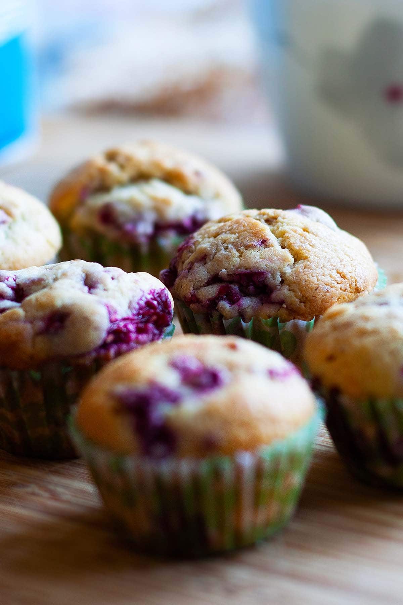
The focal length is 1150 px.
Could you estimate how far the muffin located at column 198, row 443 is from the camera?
I'd estimate 32.0 cm.
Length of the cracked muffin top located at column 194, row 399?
close to 6.7 cm
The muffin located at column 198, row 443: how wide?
Around 6.7 cm, I'd say.
